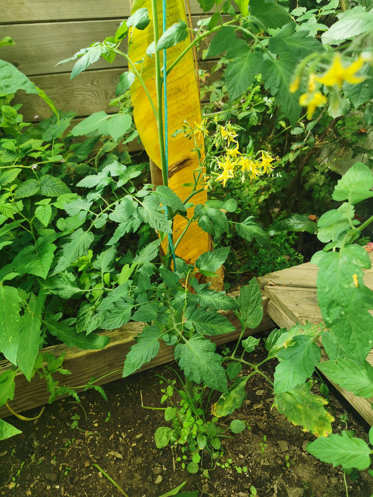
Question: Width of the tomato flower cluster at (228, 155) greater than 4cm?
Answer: yes

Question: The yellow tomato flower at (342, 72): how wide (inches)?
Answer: about 0.8in

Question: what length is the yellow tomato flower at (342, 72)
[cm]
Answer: about 3.4cm

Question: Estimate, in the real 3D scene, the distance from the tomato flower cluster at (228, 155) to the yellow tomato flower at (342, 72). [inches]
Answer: about 12.9in

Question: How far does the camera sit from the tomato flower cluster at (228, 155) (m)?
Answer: about 0.592m

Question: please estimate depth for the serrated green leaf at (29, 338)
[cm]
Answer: about 64.8cm

